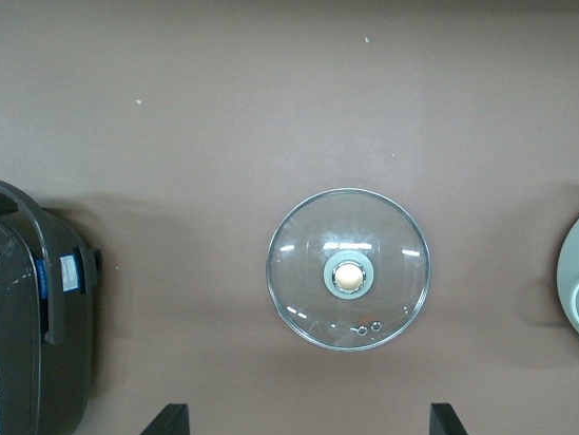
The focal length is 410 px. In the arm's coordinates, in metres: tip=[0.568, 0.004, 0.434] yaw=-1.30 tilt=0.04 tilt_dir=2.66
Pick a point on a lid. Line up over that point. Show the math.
Lid: pixel (348, 256)
Going straight down, the gripper lands at: (338, 268)
Offset right in the picture ~ 0.014 m
Offset up in the picture ~ 0.015 m
Picture right, in the arm's axes = (cos(yaw), sin(yaw)) = (cos(-1.30), sin(-1.30)) = (0.267, -0.964)
Picture up, in the arm's axes = (-sin(yaw), cos(yaw)) = (0.964, 0.267)
Move = offset right * picture right + offset up * picture up = 0.014 * (0.267, -0.964) + 0.015 * (0.964, 0.267) = (0.018, -0.009) m
Goal = tip + move = (0.568, 0.004) + (0.018, -0.009) = (0.586, -0.005) m
Distance to move = sqrt(0.018**2 + (-0.009)**2) = 0.02012 m
Already lined up (within 0.02 m)? 0.02012 >= 0.02, so no
